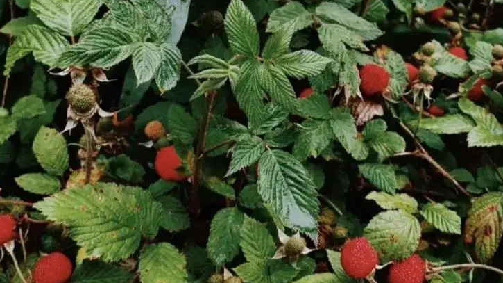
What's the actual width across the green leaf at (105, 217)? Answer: Around 1.3in.
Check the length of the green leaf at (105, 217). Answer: Around 2.1in.
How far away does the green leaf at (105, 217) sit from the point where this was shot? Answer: Around 11.8in.
